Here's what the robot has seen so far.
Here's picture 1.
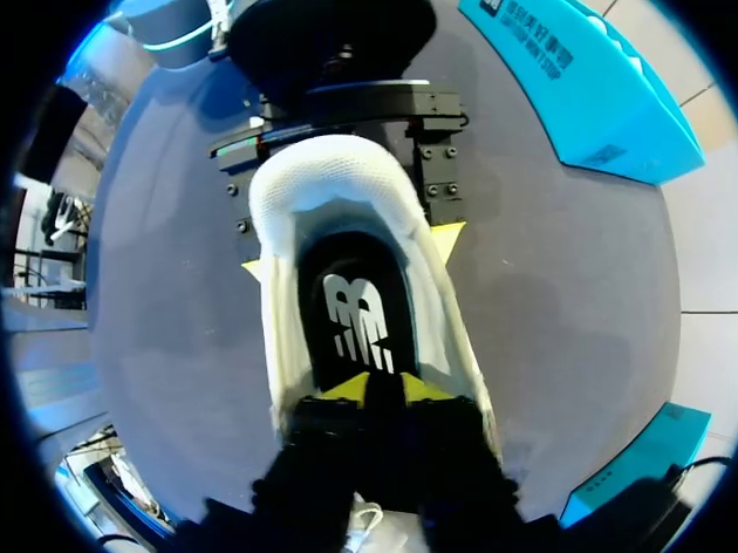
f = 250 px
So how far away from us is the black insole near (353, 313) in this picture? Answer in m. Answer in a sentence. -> It's 0.116 meters away.
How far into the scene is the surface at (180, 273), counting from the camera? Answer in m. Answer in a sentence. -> I'd estimate 0.173 meters.
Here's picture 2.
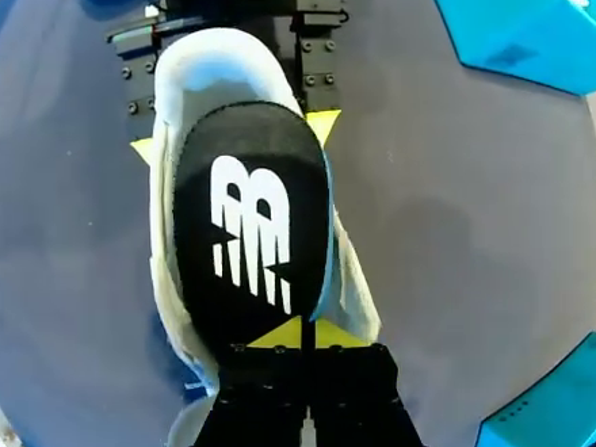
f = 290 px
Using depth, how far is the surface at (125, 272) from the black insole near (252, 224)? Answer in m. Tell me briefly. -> Roughly 0.144 meters.
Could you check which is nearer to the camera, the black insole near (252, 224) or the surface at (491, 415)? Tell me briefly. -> Should be the black insole near (252, 224).
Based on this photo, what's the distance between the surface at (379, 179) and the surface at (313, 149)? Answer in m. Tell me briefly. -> roughly 0.120 meters
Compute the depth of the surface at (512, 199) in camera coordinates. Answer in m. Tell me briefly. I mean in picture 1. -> Approximately 0.172 meters.
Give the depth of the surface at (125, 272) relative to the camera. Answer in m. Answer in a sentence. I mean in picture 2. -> The surface at (125, 272) sits about 0.184 meters away.
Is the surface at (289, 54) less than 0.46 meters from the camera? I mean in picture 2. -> Yes.
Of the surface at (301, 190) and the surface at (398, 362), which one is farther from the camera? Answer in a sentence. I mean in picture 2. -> The surface at (398, 362) lies farther out.
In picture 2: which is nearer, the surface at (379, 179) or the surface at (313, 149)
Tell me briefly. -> Going with the surface at (313, 149).
